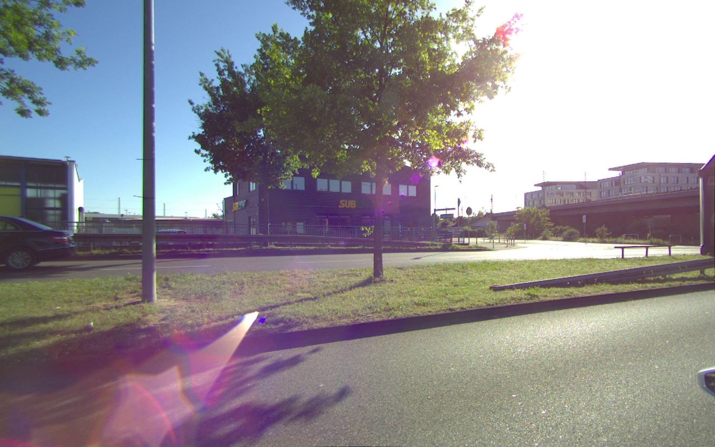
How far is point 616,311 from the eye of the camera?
657cm

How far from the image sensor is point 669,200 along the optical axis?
5471 cm

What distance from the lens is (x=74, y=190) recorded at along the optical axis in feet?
88.9

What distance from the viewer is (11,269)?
9.49 meters

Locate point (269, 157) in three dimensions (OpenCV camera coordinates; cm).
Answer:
(-434, -315, 1758)

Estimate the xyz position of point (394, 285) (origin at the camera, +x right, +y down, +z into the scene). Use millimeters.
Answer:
(741, 1251, 8039)

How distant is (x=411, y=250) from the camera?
19729mm

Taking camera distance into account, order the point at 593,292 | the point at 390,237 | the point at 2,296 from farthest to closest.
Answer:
the point at 390,237 → the point at 593,292 → the point at 2,296

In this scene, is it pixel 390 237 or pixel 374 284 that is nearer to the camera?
pixel 374 284

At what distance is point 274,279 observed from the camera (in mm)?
8436

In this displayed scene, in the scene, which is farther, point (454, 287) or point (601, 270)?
point (601, 270)

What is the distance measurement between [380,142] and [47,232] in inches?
379

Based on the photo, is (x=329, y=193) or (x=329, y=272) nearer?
(x=329, y=272)

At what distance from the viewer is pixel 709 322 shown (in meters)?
6.04

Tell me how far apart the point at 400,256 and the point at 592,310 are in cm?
1000

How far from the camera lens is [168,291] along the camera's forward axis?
22.4 feet

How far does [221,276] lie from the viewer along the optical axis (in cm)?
844

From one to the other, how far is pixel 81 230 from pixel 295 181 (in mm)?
19692

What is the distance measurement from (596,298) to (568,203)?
79.1m

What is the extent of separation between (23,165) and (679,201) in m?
74.0

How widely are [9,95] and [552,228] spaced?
7610 centimetres

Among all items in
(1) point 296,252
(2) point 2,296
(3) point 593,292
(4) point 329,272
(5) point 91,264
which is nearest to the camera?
(2) point 2,296

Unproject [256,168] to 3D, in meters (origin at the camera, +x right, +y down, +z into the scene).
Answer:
(-4.94, -2.62, 17.46)
